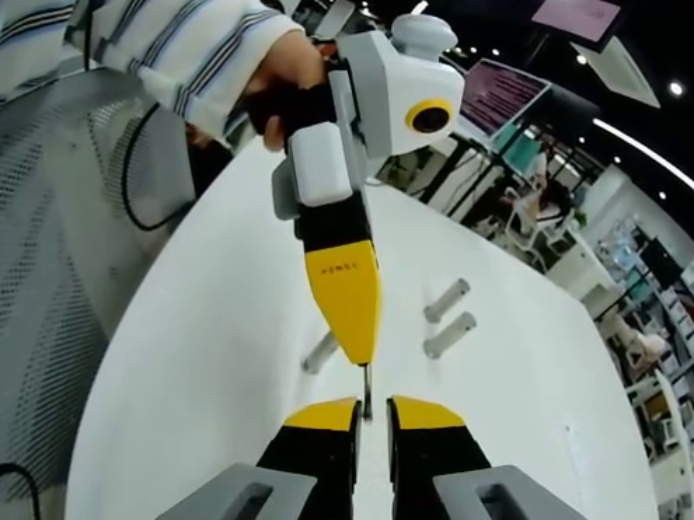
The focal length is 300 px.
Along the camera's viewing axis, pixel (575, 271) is 266.0 centimeters out.
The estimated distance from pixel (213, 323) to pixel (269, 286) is 7.1 centimeters.
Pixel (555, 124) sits 138.3 centimeters from the camera.
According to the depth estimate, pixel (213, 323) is 22.0 centimeters from the camera.
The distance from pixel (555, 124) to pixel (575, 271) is 207.3 centimeters.
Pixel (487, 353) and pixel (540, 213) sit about 211.2 centimeters from each other.
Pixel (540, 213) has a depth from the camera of 194.4 centimeters.
